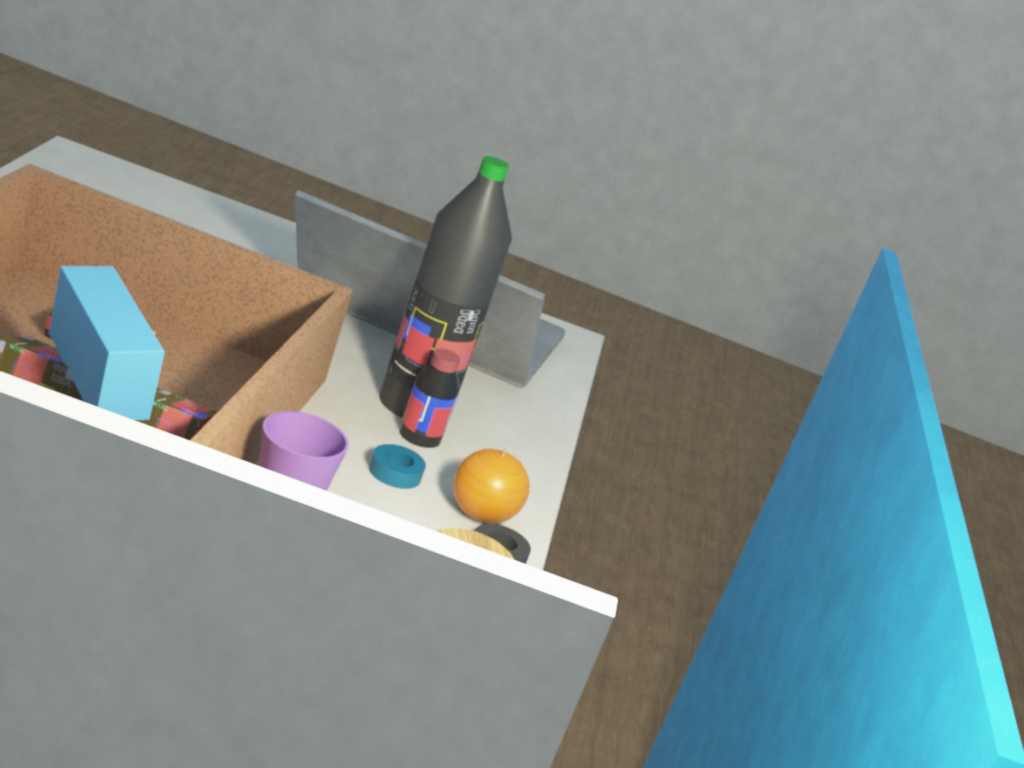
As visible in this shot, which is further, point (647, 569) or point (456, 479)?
point (647, 569)

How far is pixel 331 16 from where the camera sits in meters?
4.653

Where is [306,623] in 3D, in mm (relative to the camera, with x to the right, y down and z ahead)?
(-119, 139, 886)

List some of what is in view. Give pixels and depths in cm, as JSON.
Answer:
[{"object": "laptop", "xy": [391, 280], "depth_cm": 184.5}, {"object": "bottle", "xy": [452, 283], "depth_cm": 167.3}]

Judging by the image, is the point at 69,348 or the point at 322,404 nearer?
the point at 69,348

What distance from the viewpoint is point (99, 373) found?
4.463ft

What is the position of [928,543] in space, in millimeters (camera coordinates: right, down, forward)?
(374, 143, 1368)

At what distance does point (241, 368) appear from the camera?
1.722 metres

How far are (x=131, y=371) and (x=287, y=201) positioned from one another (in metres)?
3.291

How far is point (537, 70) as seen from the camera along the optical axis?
457.6 cm

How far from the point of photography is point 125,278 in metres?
1.754

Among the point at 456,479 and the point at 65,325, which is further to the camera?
the point at 456,479

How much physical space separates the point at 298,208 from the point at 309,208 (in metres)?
0.017

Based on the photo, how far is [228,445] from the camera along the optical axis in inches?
55.48

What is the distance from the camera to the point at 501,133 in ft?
15.325

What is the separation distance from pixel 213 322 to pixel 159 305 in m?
0.067

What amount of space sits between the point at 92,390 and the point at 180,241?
0.383 m

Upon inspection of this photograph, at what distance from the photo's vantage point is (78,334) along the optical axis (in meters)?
1.403
